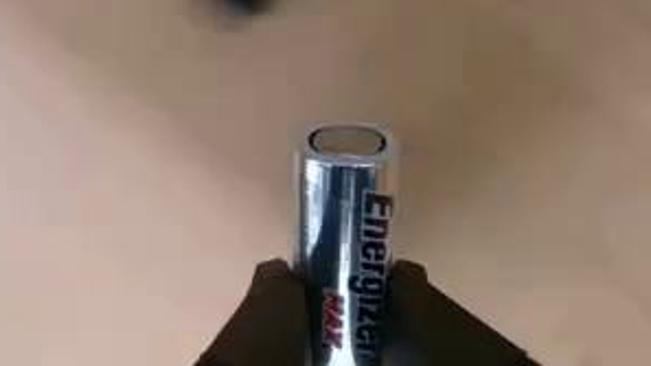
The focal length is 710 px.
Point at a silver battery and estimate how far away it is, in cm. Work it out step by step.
Position in the image: (347, 279)
Opposite edges: (308, 284), (387, 287)
Span in the image = sqrt((387 - 308)**2 + (287 - 284)**2) = 79 px
True span ~ 1.0 cm
Depth = focal length * true span / span in the image = 710 * 1.0 / 79 = 9.0 cm
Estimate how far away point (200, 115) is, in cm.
11.5
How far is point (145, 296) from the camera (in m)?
0.141
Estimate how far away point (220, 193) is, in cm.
12.2
